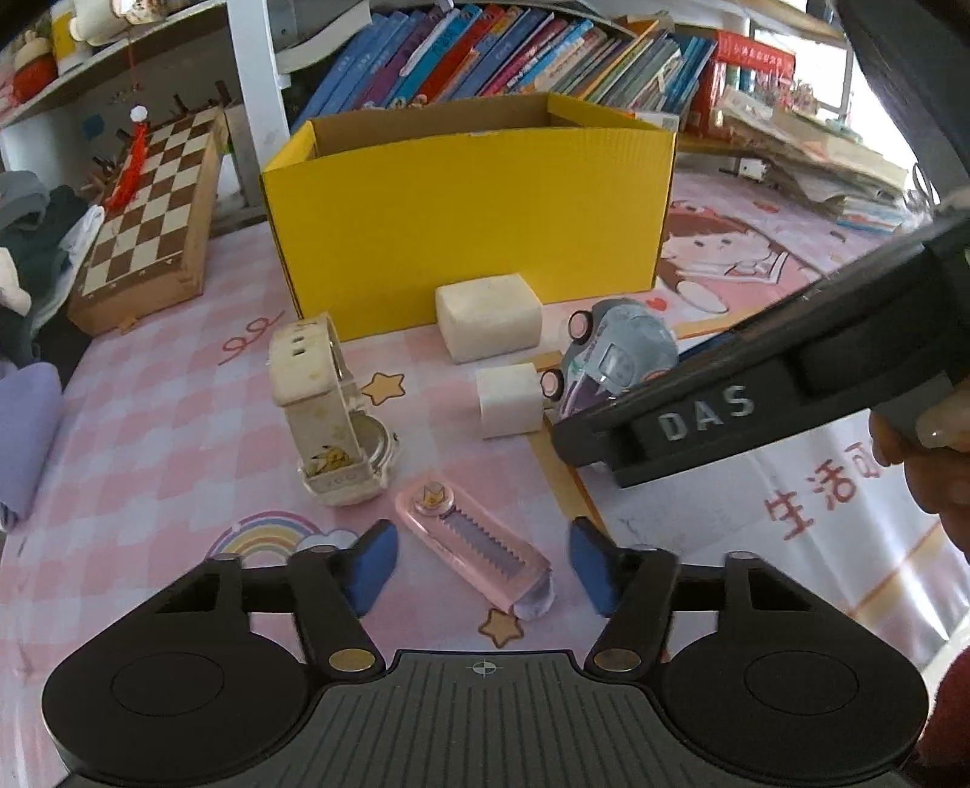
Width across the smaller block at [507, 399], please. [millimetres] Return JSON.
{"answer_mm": 29}
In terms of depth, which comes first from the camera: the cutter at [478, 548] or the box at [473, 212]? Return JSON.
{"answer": "cutter"}
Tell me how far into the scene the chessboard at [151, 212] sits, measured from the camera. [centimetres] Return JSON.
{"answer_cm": 31.4}
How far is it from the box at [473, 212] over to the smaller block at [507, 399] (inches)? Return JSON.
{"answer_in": 4.4}
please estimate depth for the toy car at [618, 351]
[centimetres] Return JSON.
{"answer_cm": 16.9}
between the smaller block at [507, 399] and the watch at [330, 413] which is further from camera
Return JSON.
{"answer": "smaller block"}
